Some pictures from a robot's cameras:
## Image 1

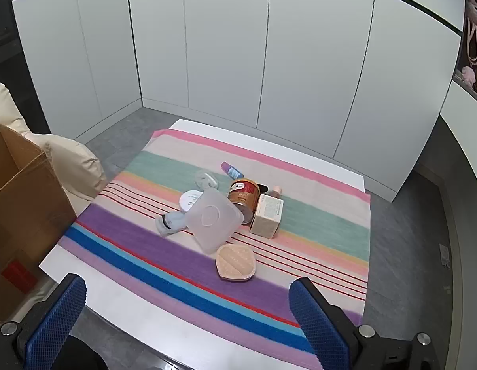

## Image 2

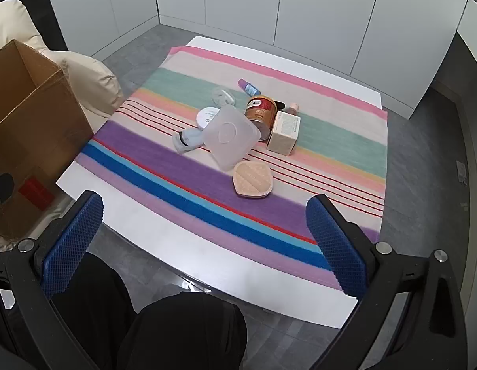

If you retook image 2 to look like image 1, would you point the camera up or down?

up

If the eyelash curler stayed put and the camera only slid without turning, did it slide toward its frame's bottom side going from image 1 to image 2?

yes

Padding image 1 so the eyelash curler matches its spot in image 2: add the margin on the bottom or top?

bottom

